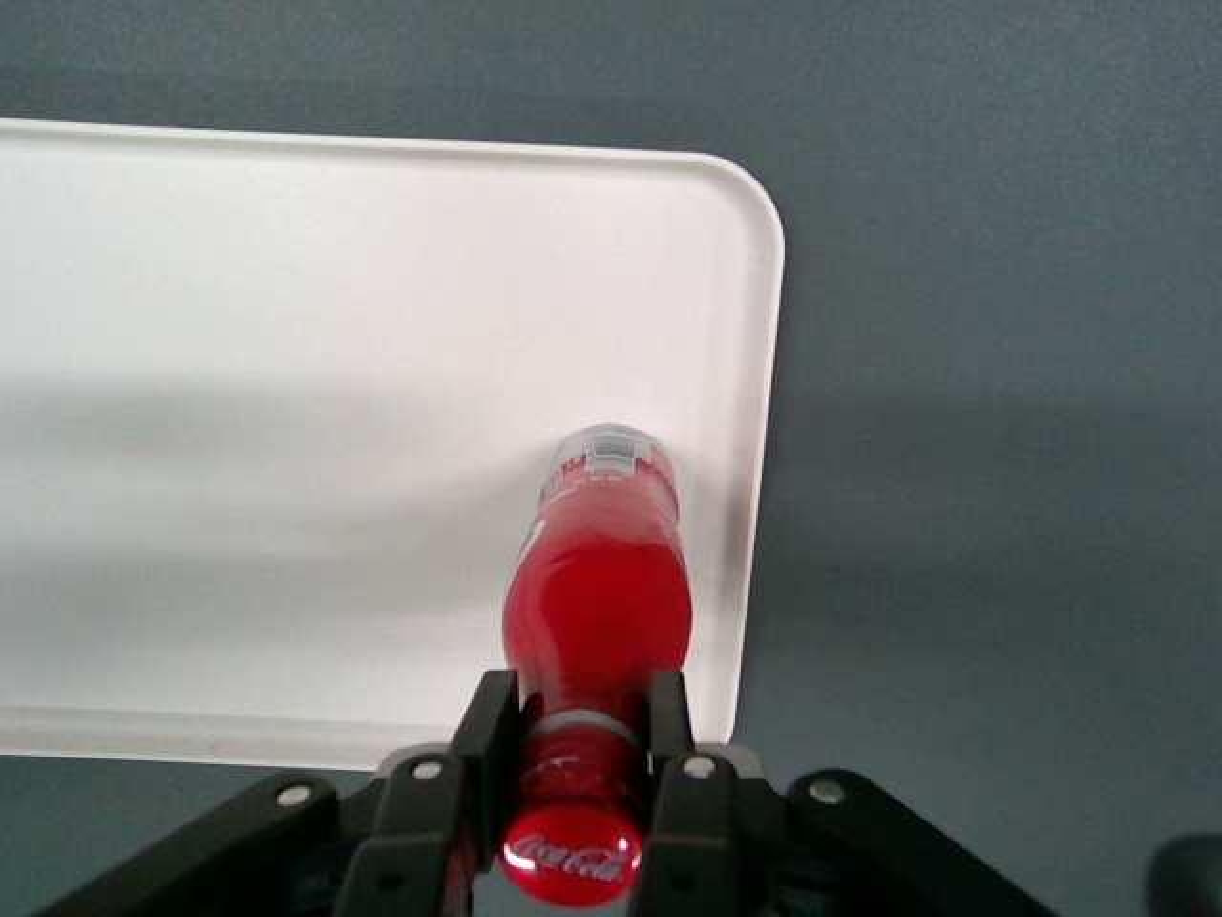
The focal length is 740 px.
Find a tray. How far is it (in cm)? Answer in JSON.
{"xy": [302, 362], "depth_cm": 28.6}
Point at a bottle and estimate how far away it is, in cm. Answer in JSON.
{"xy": [600, 597], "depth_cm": 17.7}
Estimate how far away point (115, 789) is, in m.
0.34
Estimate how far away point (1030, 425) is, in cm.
29.9
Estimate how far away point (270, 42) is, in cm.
25.5
